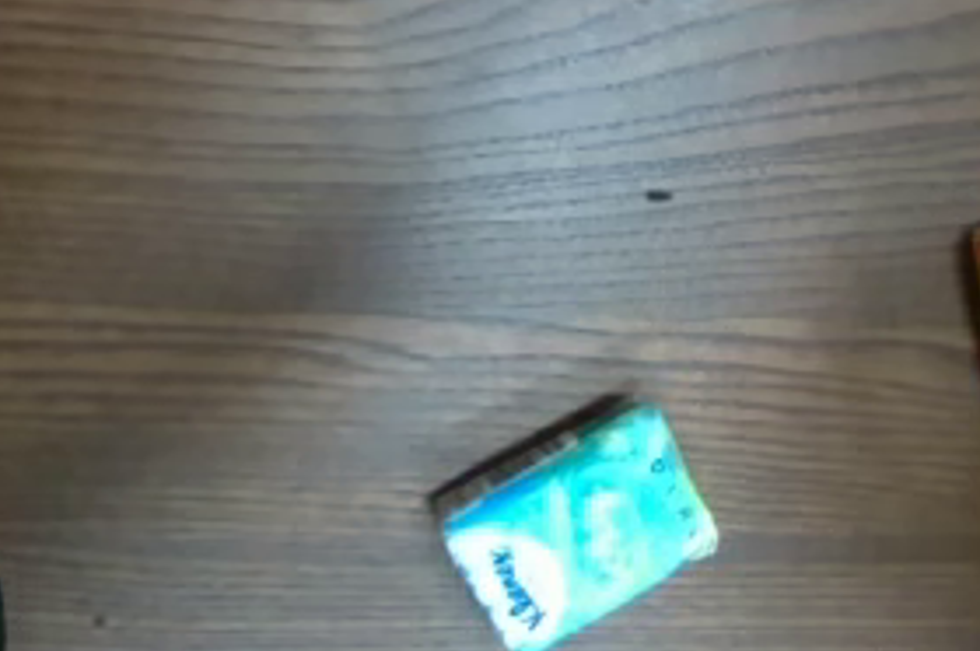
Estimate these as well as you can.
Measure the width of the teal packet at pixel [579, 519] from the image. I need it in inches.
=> Around 2.8 in
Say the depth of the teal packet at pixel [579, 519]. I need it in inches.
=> Around 13.4 in
